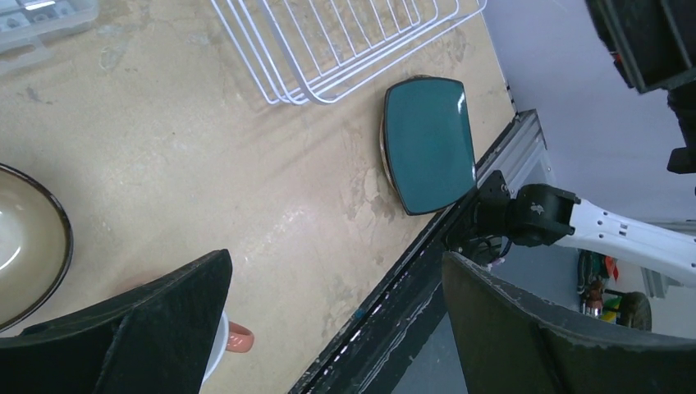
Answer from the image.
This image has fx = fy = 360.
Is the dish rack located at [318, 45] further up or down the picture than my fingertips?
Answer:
Up.
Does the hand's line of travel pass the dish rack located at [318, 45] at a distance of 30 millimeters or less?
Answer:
No.
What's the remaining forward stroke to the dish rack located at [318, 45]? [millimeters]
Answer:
336 millimeters.
